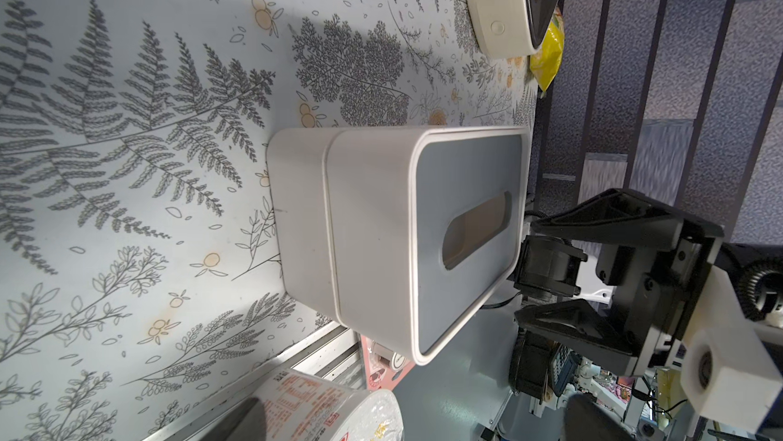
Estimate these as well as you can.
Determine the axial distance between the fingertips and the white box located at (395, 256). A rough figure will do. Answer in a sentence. To be level with the white box located at (395, 256), the gripper must still advance 3 in.
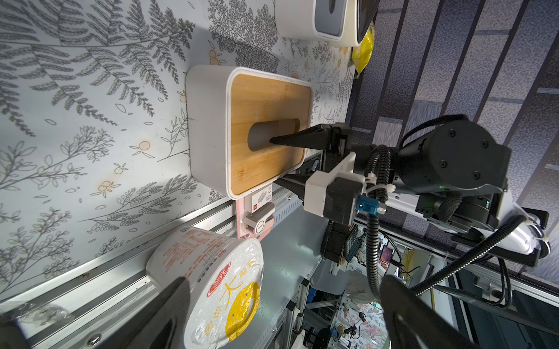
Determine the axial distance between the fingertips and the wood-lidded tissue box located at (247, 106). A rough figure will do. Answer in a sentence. To be level with the wood-lidded tissue box located at (247, 106), the gripper must still advance 5 in.
